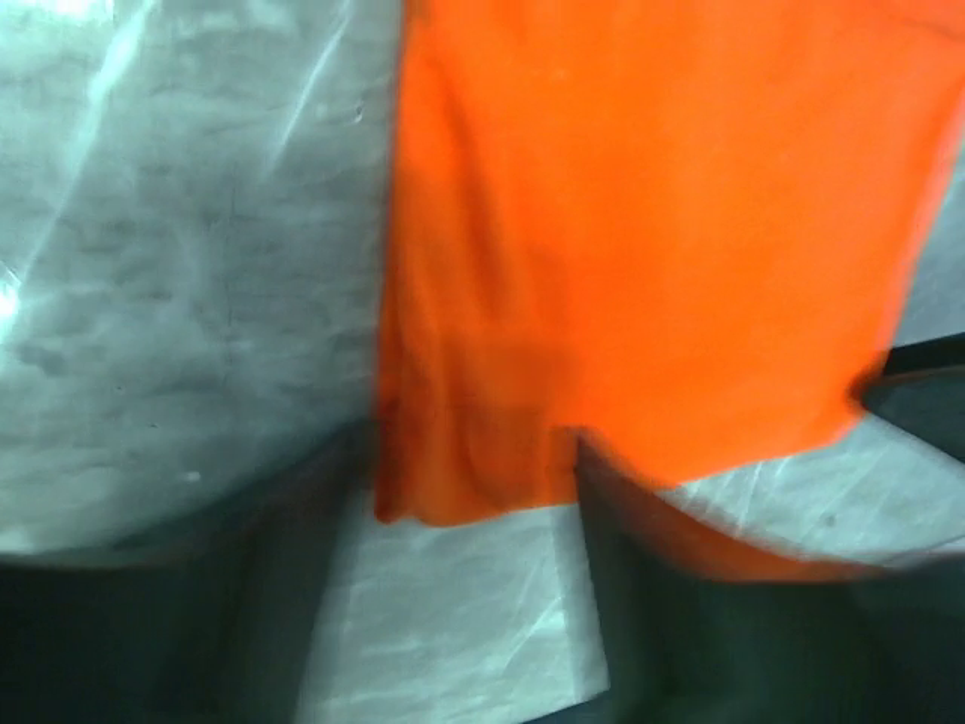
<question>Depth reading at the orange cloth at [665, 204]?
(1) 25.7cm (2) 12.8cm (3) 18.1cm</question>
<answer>3</answer>
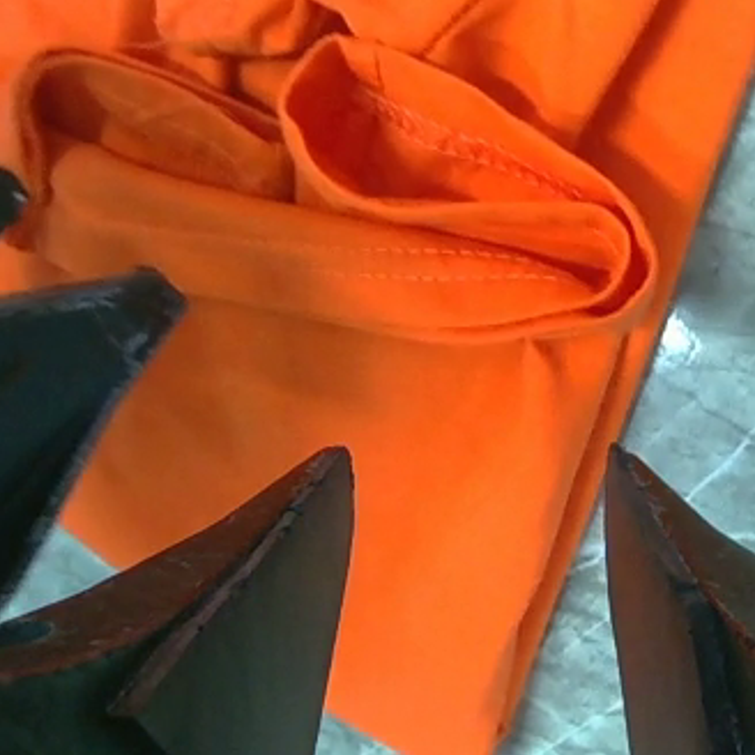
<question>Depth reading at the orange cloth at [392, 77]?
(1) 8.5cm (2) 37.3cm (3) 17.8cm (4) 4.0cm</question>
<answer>3</answer>
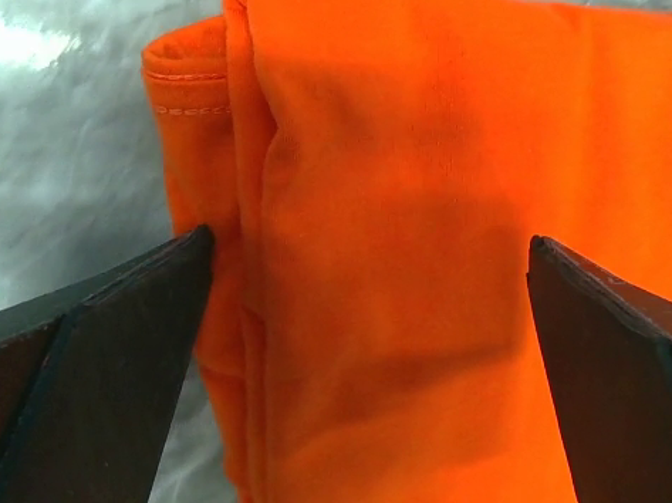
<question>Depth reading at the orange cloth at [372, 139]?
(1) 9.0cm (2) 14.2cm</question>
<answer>2</answer>
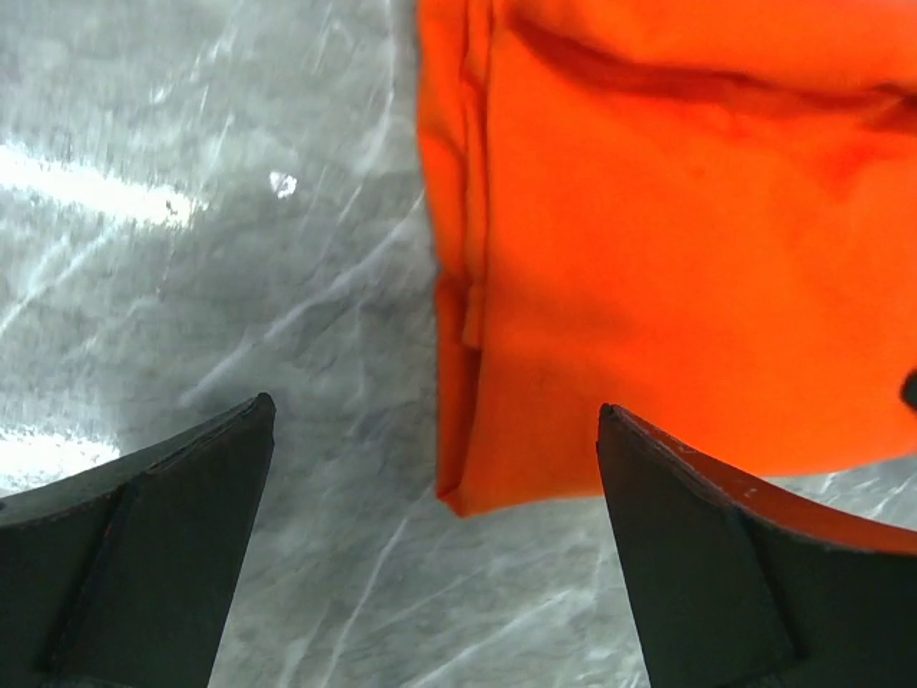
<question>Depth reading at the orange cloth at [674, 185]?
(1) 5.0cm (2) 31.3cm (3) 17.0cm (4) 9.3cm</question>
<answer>3</answer>
